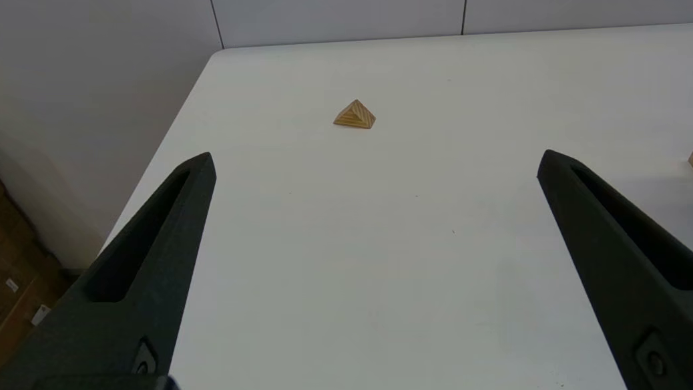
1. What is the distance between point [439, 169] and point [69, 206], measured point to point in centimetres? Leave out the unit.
98.5
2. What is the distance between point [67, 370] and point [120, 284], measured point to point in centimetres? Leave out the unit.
2.2
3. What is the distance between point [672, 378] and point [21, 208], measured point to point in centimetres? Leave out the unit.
131.2
